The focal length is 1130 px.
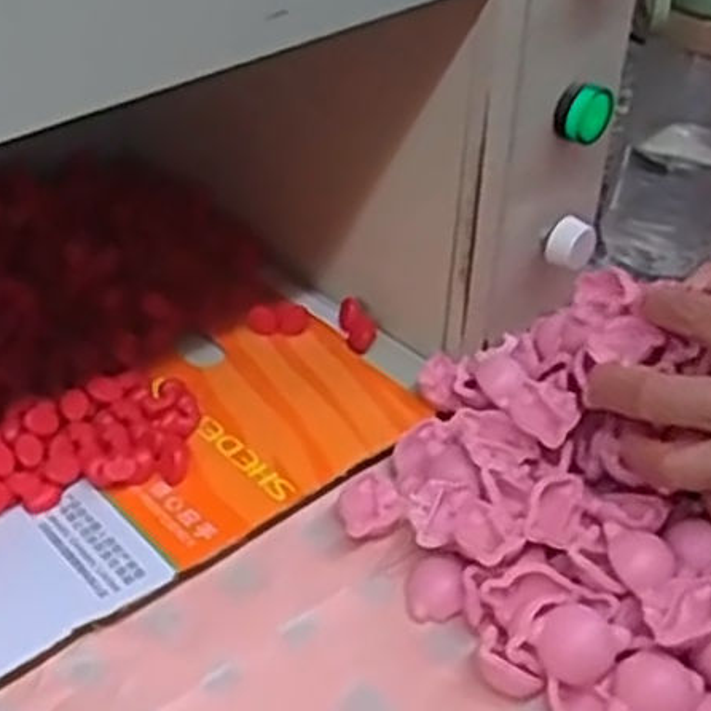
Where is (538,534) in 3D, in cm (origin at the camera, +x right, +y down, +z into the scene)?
(7.2, 7.1, 46.7)

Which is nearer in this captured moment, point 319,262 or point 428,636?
point 428,636

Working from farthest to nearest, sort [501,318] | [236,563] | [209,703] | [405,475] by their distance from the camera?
[501,318], [405,475], [236,563], [209,703]

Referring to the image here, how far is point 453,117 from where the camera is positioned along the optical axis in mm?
511

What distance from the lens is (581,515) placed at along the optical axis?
48.3cm

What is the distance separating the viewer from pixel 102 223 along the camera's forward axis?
64.5cm

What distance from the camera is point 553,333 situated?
55.6 centimetres

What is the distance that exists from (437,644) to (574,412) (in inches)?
4.51

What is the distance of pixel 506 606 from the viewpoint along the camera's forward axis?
0.455 metres

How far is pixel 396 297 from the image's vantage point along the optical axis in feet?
2.007

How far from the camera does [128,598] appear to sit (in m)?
0.457

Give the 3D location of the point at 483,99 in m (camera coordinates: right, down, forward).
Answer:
(0.055, -0.111, 0.492)

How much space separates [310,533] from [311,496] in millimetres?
16

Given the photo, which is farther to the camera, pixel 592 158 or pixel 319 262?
pixel 319 262

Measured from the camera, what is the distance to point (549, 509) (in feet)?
1.579

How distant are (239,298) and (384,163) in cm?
12.1

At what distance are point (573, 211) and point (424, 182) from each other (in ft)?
0.245

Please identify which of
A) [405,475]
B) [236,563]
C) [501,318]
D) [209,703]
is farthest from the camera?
[501,318]

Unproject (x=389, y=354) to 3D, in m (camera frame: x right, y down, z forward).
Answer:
(0.017, -0.001, 0.593)

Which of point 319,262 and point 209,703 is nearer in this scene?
point 209,703

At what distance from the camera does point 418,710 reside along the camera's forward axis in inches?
17.40

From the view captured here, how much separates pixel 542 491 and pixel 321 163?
0.210 metres

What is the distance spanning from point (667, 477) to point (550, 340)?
0.108 m
